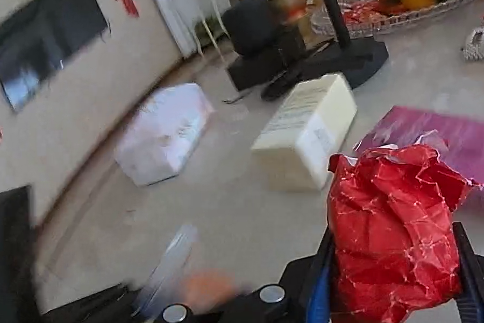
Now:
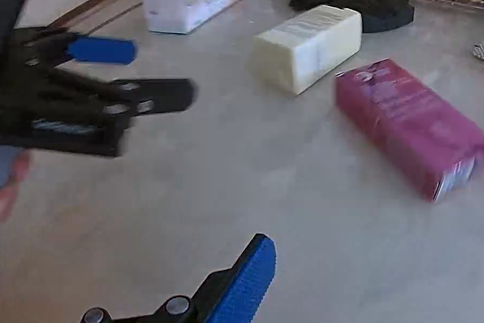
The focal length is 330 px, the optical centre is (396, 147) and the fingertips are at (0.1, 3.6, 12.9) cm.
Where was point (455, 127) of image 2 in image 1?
out of view
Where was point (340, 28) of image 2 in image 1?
[329, 99]
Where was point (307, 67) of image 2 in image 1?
[319, 156]
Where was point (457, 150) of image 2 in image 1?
out of view
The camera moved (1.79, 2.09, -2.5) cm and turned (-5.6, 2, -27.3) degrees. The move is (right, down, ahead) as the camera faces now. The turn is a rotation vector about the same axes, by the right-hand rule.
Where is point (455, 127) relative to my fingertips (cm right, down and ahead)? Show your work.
Match in image 1: out of view, so can't triangulate
Depth ~ 22.3 cm
Right of the camera = (x - centre x) * depth / focal length = (455 - 396) * 22.3 / 330 = 4.0 cm
Down from the camera = (y - centre y) * depth / focal length = (127 - 147) * 22.3 / 330 = -1.4 cm
Offset = (right, down, depth) - fingertips = (4.0, -1.4, 22.3) - (0.1, 3.6, 12.9) = (3.9, -5.0, 9.4) cm
Is that point where the fingertips would close? no
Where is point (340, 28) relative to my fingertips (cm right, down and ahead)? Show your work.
Match in image 1: (329, 99)
Lens distortion: too large to triangulate
Depth ~ 27.8 cm
Right of the camera ~ -5.0 cm
Down from the camera ~ -10.6 cm
Offset = (right, down, depth) - fingertips = (-5.0, -10.6, 27.8) - (0.1, 3.6, 12.9) = (-5.1, -14.2, 14.9) cm
Is that point where the fingertips would close? no
